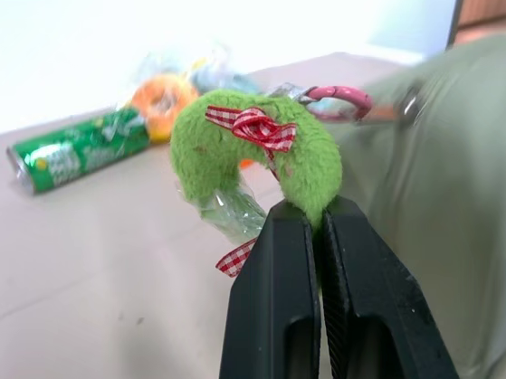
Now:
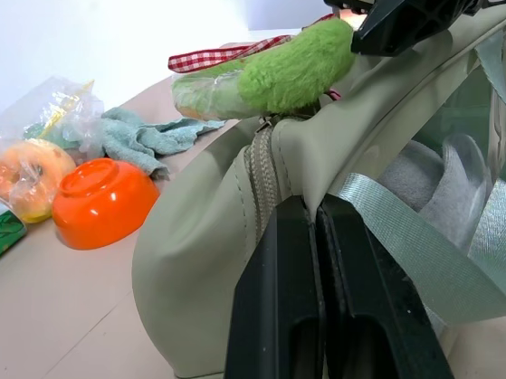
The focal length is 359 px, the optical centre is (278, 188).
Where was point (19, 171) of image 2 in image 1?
[161, 95]
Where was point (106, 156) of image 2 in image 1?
hidden
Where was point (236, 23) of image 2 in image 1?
[359, 34]
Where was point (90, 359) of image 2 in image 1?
[185, 248]
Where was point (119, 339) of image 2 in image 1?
[210, 242]
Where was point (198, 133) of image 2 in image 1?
hidden
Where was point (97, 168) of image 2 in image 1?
hidden
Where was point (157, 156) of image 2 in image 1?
hidden
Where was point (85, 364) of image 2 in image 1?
[181, 250]
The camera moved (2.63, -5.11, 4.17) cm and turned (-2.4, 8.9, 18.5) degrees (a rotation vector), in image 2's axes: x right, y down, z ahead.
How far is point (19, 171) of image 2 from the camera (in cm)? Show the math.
Same point in image 1: (161, 95)
Lens distortion: too large to triangulate
Depth by eye ≈ 35.8 cm
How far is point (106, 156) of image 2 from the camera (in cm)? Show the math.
Same point in image 1: hidden, so can't triangulate
Depth by eye ≈ 43.2 cm
